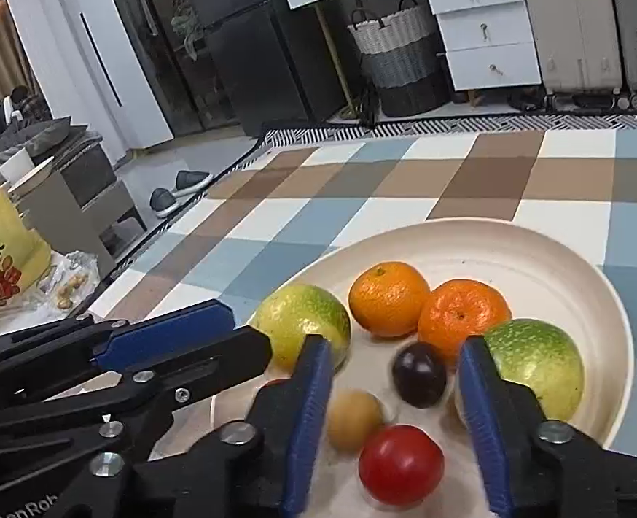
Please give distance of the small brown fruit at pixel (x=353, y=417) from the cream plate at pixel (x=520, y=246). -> ~0.14 m
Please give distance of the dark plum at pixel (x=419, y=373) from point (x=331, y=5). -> ~2.71 m
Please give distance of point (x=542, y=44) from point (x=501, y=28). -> ~0.19 m
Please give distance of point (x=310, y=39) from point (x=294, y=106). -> ~0.44 m
